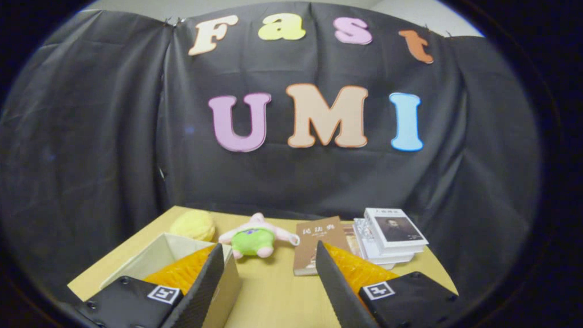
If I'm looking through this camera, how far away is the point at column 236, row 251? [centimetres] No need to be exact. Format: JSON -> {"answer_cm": 49}
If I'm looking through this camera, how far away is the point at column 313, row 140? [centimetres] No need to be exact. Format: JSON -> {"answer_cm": 85}
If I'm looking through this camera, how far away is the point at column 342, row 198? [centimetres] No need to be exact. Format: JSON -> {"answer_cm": 88}
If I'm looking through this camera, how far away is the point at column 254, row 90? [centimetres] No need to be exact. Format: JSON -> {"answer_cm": 83}
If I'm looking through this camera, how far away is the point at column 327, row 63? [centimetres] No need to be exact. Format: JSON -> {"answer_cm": 78}
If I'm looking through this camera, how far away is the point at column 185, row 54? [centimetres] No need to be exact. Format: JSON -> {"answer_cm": 80}
